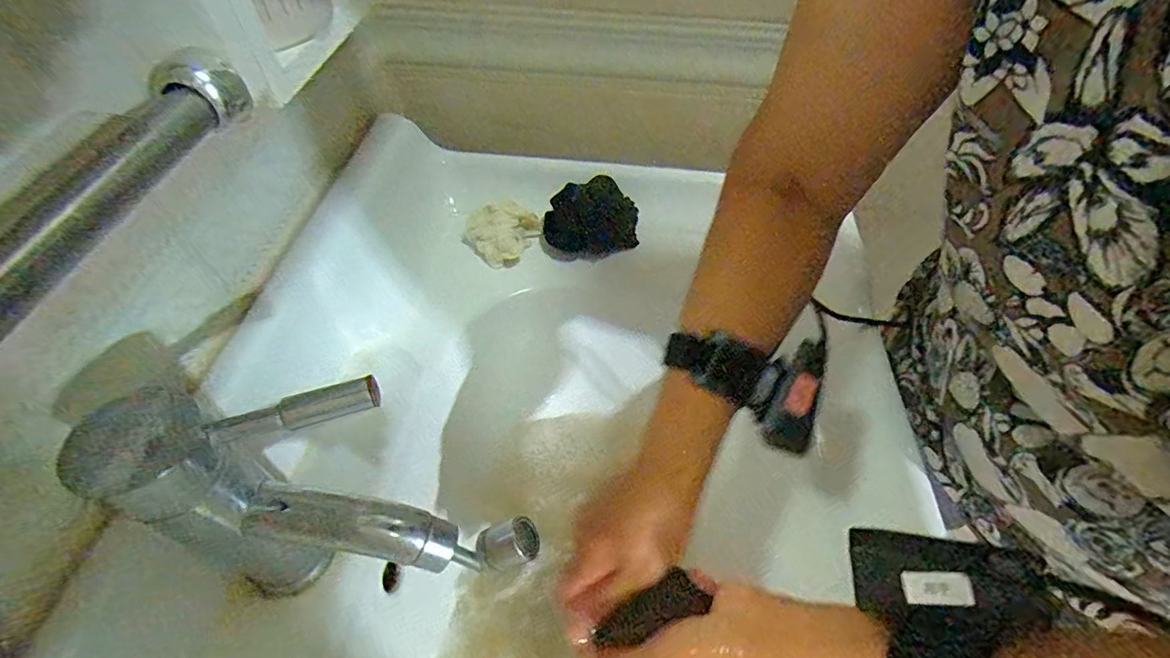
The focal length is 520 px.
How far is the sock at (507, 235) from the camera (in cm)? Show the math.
Opposite edges: (527, 209), (483, 260)
Real span ~ 6.8 cm
Span in pixels = sqrt((527 - 483)**2 + (260 - 209)**2) = 67 px
Depth = focal length * real span / span in pixels = 520 * 6.8 / 67 = 52.8 cm
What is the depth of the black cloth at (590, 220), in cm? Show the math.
Opposite edges: (543, 216), (638, 215)
Real span ~ 9.8 cm
Span in pixels = sqrt((638 - 543)**2 + (216 - 215)**2) = 95 px
Depth = focal length * real span / span in pixels = 520 * 9.8 / 95 = 53.6 cm
